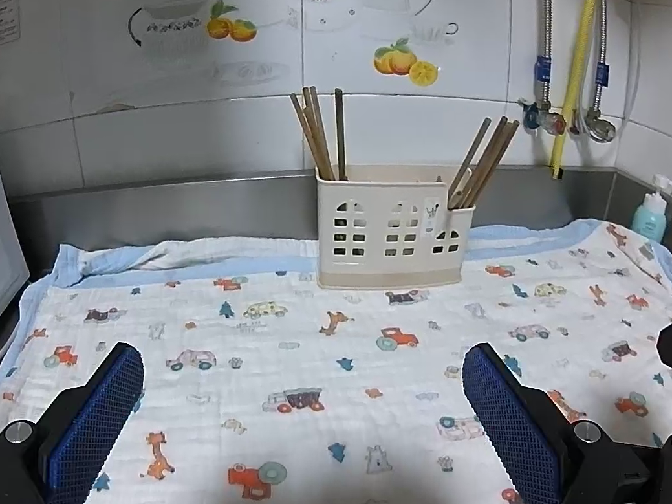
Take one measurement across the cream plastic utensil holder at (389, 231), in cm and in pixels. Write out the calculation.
True size ≈ 15.5 cm
Edge pixels: (395, 166), (395, 289)
Size in pixels = 289 - 166 = 123 px
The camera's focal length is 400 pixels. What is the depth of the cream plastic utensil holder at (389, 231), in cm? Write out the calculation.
Distance from the camera = focal length × true size / size in pixels = 400 × 15.5 / 123 = 50.4 cm
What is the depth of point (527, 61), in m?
0.532
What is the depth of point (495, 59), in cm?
52.7
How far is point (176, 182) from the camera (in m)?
0.526
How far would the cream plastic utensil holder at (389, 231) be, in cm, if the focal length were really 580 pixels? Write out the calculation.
Distance from the camera = focal length × true size / size in pixels = 580 × 15.5 / 123 = 73.1 cm
